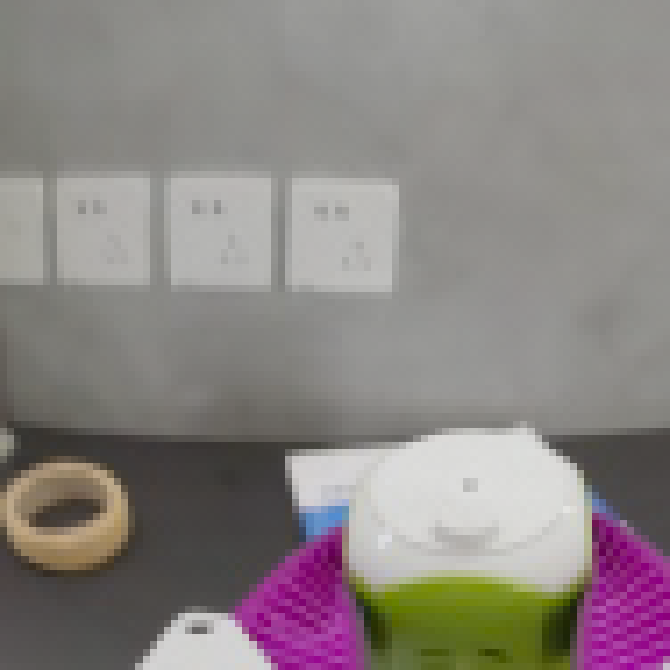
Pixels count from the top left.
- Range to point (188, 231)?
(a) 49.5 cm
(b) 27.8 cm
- (a) 49.5 cm
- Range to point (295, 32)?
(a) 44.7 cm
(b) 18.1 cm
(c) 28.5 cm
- (a) 44.7 cm
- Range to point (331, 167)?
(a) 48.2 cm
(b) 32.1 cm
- (a) 48.2 cm
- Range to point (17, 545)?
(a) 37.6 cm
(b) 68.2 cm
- (a) 37.6 cm
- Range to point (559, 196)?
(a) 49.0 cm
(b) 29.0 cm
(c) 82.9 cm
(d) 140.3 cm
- (a) 49.0 cm
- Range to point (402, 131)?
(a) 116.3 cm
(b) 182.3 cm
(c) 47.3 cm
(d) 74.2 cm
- (c) 47.3 cm
